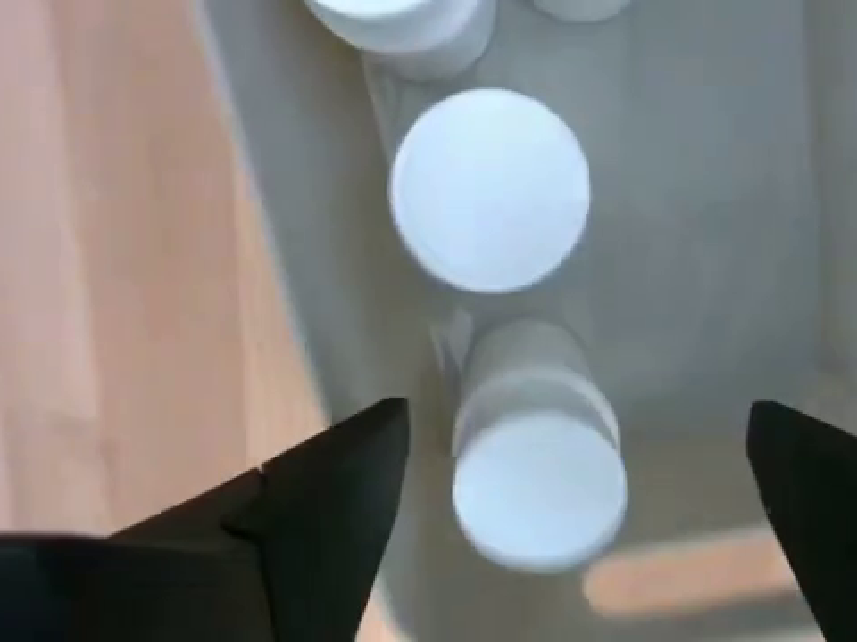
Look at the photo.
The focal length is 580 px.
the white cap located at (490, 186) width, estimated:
3.5 centimeters
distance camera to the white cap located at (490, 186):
10.1 centimeters
